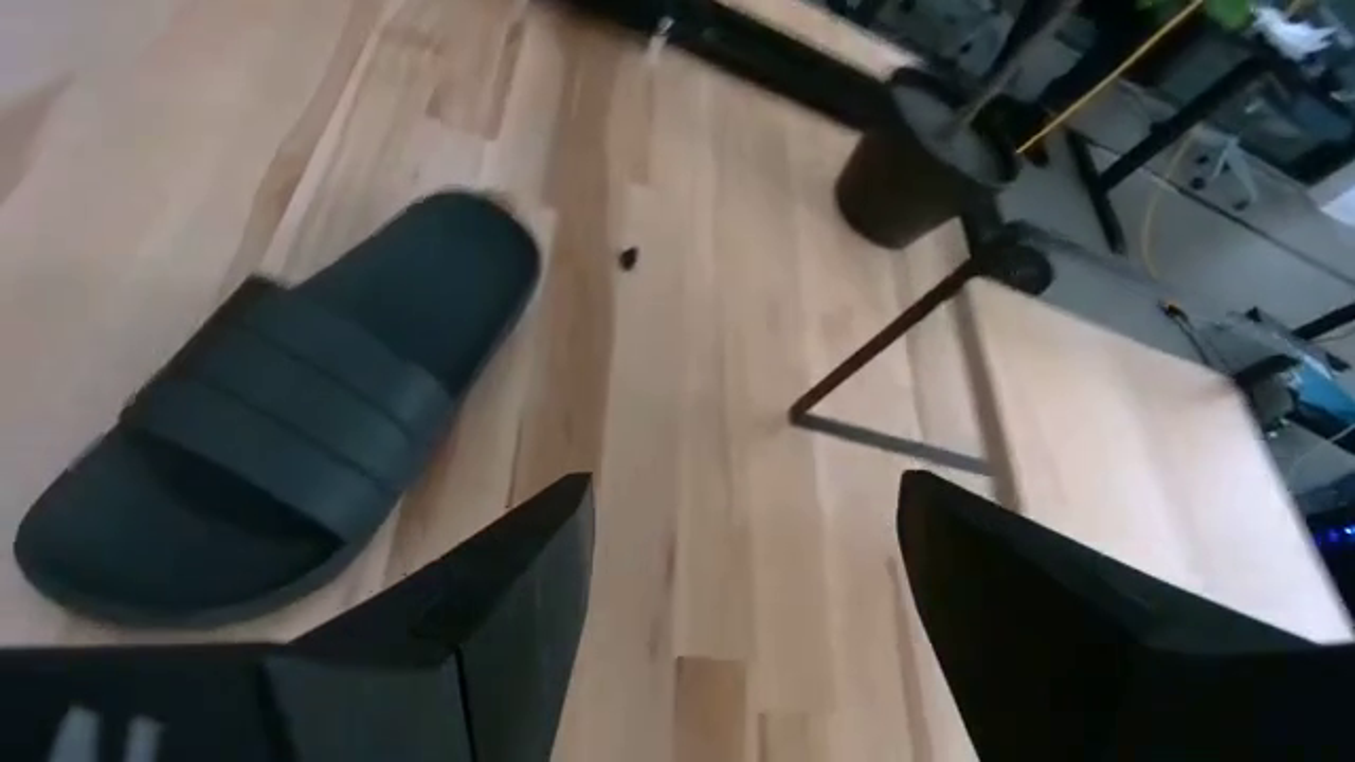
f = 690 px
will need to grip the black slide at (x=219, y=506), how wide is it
~92 millimeters
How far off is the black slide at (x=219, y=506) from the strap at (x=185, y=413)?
~38 millimeters
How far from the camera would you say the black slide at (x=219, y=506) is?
~246 millimeters
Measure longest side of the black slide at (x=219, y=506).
~233 millimeters
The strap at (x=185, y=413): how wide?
~22 millimeters
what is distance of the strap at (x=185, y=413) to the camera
~230 millimeters
